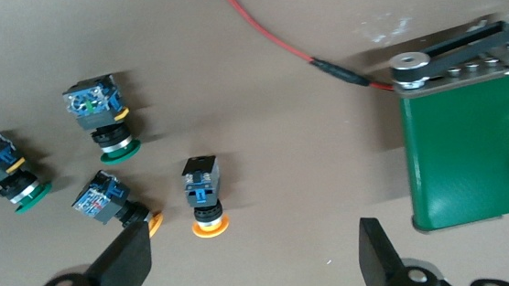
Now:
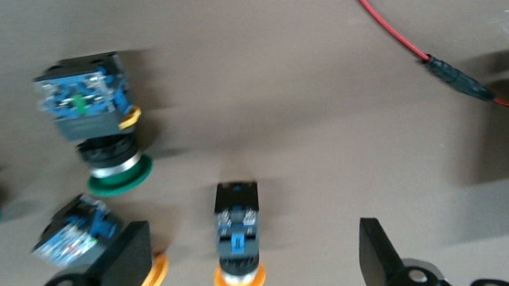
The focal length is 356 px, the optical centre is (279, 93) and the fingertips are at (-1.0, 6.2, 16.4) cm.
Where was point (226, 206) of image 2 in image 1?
[191, 170]
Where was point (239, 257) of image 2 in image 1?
[203, 206]
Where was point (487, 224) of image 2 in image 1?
[405, 184]
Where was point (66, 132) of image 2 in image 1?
[83, 125]
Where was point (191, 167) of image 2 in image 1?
[169, 147]
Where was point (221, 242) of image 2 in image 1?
[189, 196]
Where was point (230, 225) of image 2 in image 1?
[193, 183]
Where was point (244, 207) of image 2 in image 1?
[202, 171]
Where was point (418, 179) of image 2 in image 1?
[336, 148]
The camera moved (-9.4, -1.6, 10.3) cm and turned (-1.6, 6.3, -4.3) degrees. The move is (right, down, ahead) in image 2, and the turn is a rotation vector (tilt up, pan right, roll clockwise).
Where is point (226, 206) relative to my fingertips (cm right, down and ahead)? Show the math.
In image 1: (191, 170)
Lens distortion: small
With the camera's turn undone = (191, 170) rotated by (1.6, -6.3, 4.3) degrees = (143, 154)
Parallax in x = 143 - 226 = -83 px
Pixels from centre = 143 - 279 = -136 px
Depth = (focal length * move right - pixels from centre * move ahead) / parallax = (356 * (-9.4) - (-136) * 10.3) / (-83) = (-3346.4 - (-1400.8)) / (-83) = -1945.6 / (-83) = 23.4 cm
Right of the camera = (x - centre x) * depth / focal length = (226 - 279) * 23.4 / 356 = -3.5 cm
Down from the camera = (y - centre y) * depth / focal length = (206 - 93) * 23.4 / 356 = 7.4 cm
Offset = (right, down, depth) - fingertips = (-3.5, 7.4, 23.4) - (-1.0, 6.2, 16.4) = (-2.5, 1.2, 7.0) cm
Is that point where the fingertips would close? no
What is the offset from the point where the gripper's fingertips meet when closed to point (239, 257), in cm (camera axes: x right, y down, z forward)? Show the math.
In image 1: (203, 206)
Lens distortion: small
With the camera's turn undone = (203, 206) rotated by (1.6, -6.3, 4.3) degrees = (154, 191)
Parallax in x = 154 - 239 = -85 px
Pixels from centre = 154 - 279 = -125 px
Depth = (focal length * move right - pixels from centre * move ahead) / parallax = (356 * (-9.4) - (-125) * 10.3) / (-85) = (-3346.4 - (-1287.5)) / (-85) = -2058.9 / (-85) = 24.2 cm
Right of the camera = (x - centre x) * depth / focal length = (239 - 279) * 24.2 / 356 = -2.7 cm
Down from the camera = (y - centre y) * depth / focal length = (257 - 93) * 24.2 / 356 = 11.1 cm
Offset = (right, down, depth) - fingertips = (-2.7, 11.1, 24.2) - (-1.0, 6.2, 16.4) = (-1.7, 4.9, 7.8) cm
Is that point where the fingertips would close? no
